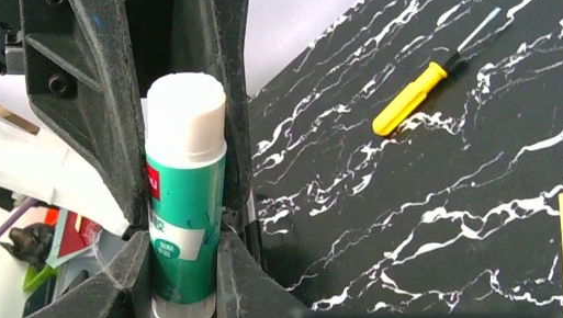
The image puts the yellow screwdriver @ column 408, row 98 at a depth of 47.8 centimetres.
The distance from pixel column 552, row 8 to the yellow screwdriver @ column 408, row 98 is 13.0 centimetres.
Taking pixel column 43, row 58 as the reference, pixel column 552, row 8 is farther away by 28.4 centimetres.
Pixel column 66, row 24 has a depth from the camera of 14.9 centimetres.
